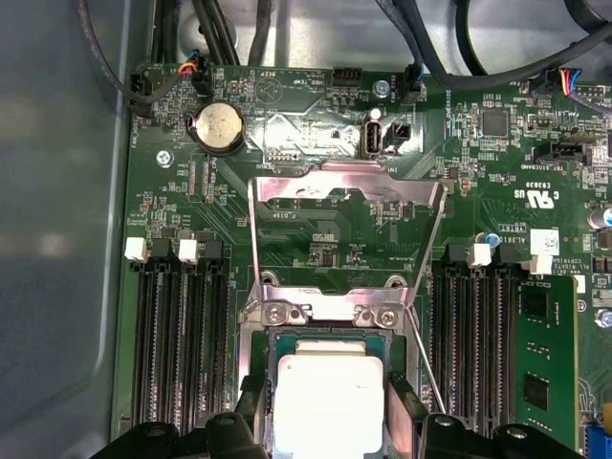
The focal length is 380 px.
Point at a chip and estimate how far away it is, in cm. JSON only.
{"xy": [493, 120], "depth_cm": 17.0}
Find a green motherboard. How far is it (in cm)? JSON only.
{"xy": [472, 142], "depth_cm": 16.9}
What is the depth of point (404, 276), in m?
0.16
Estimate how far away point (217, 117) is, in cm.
16.2
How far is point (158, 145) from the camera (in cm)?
16.6
